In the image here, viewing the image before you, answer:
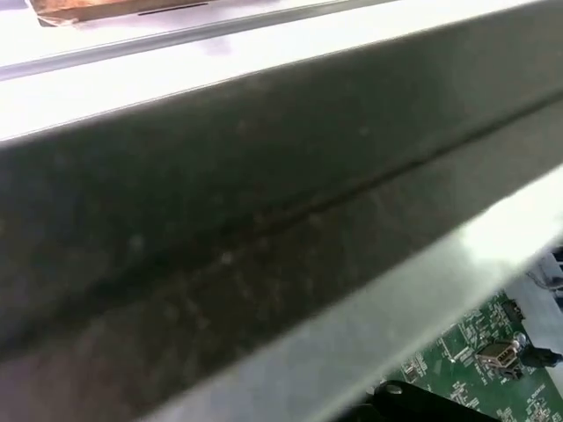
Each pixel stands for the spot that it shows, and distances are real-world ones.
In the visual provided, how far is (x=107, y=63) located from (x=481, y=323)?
261mm

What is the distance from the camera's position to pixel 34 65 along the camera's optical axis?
0.590ft

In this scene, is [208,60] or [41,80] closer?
[41,80]

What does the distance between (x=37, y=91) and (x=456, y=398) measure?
275 millimetres

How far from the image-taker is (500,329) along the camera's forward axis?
206 mm

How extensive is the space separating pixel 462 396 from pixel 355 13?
261 millimetres

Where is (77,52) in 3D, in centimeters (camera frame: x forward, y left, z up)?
(18.8, 11.2, 8.9)

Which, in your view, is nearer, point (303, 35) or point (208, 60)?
point (208, 60)

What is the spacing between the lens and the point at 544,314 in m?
0.238

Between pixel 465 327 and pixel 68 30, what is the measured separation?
10.97 inches

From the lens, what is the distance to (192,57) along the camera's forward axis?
0.208 meters

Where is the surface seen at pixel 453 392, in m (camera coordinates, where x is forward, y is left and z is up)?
(0.186, -0.093, -0.096)

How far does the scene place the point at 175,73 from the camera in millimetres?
203

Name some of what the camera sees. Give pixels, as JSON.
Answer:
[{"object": "dull grey case wall", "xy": [263, 221]}]

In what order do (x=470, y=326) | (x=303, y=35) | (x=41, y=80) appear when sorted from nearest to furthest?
(x=41, y=80), (x=470, y=326), (x=303, y=35)

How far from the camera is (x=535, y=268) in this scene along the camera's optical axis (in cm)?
24.8

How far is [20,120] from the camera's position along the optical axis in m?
0.172

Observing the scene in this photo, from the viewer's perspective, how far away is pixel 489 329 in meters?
0.204
